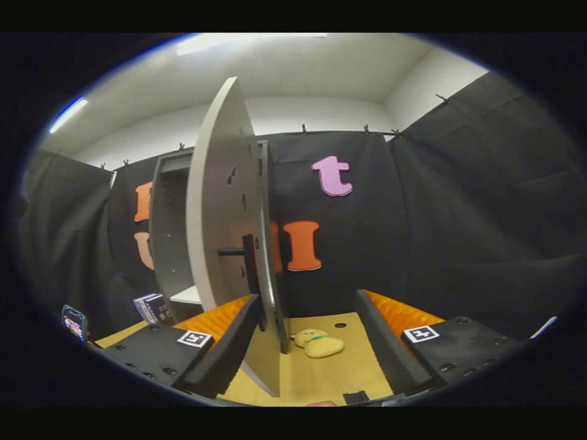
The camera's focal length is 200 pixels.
- the point at (x=276, y=262) depth: 23.9 in
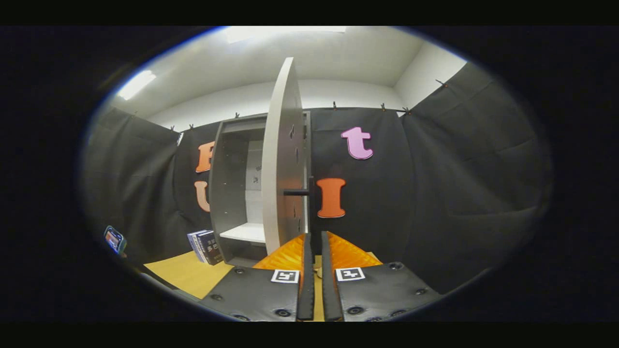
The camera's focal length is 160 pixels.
- the point at (x=407, y=202) depth: 36.0 in
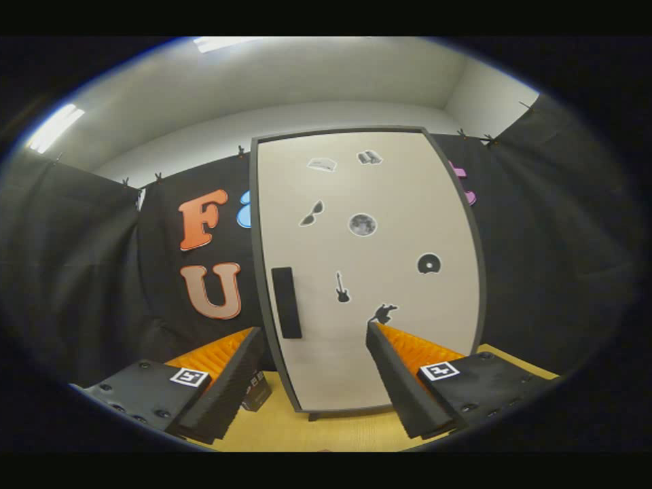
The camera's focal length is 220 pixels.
- the point at (x=422, y=123) depth: 70.4 in
